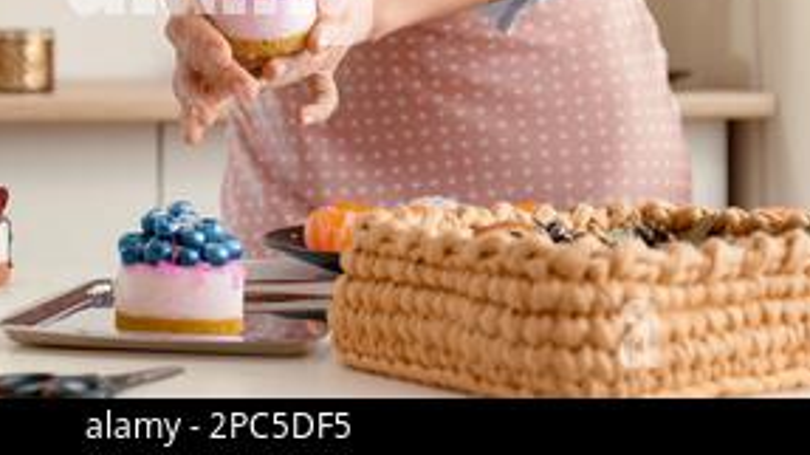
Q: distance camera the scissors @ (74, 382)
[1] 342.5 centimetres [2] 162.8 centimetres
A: 2
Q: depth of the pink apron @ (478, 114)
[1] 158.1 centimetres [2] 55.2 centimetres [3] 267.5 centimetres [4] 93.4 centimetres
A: 3
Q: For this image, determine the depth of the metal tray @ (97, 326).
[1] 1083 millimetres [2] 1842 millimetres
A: 2
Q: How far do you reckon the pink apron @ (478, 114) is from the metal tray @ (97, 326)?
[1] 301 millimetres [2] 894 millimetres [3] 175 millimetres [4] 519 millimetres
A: 2
